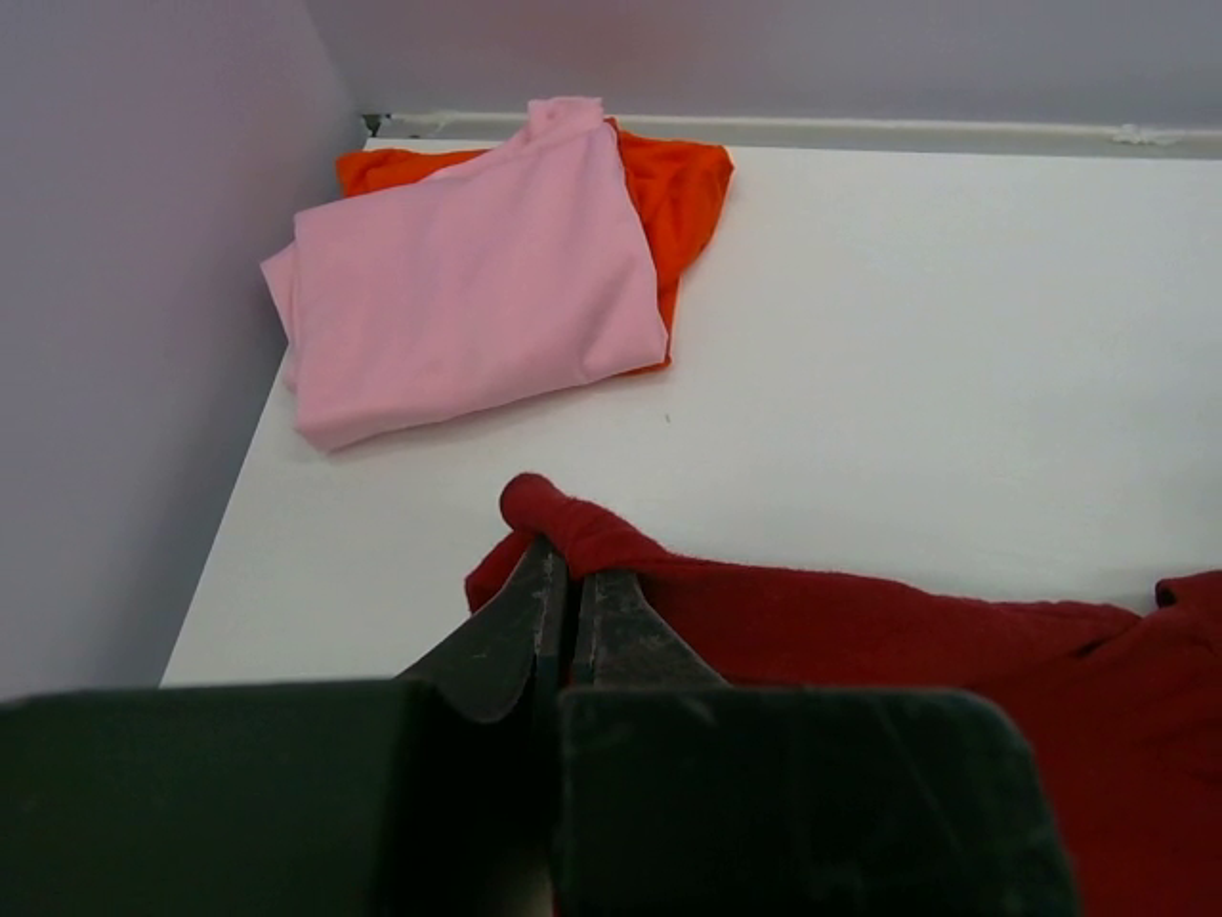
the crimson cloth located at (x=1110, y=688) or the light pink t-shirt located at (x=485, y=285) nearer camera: crimson cloth
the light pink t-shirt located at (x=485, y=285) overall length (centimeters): 24.5
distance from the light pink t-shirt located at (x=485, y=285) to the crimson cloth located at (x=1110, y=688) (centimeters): 40.3
